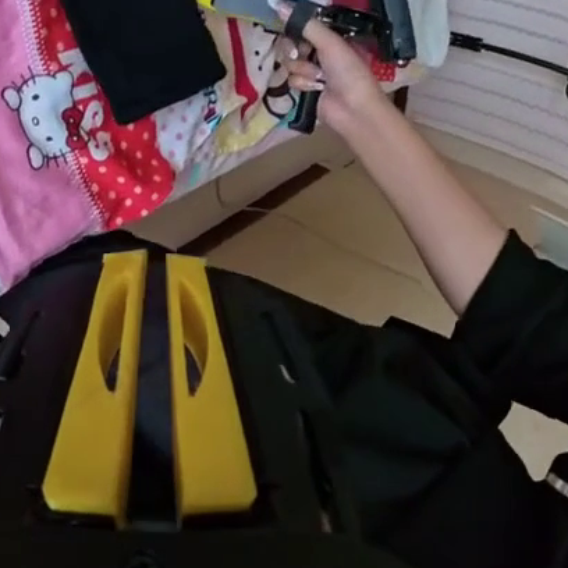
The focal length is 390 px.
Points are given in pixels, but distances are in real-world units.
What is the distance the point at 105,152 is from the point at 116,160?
1.6 centimetres

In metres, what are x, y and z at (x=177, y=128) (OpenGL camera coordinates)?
(-0.125, 0.193, -0.448)

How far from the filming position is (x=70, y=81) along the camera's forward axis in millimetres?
309

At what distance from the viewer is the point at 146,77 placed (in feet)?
1.20

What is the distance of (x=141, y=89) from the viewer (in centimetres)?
36.6

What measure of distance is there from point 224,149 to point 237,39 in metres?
0.16

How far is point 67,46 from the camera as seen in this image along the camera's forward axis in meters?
0.29

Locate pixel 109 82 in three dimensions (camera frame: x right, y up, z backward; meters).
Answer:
(-0.166, 0.206, -0.334)

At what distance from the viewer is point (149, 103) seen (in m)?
0.38

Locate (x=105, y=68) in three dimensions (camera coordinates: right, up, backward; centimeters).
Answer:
(-16.7, 21.8, -32.5)

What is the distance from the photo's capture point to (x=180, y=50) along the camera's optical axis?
0.39 metres

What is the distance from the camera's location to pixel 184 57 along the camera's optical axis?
398 millimetres

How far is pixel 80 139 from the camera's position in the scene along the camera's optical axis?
1.095ft

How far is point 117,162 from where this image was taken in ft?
1.21
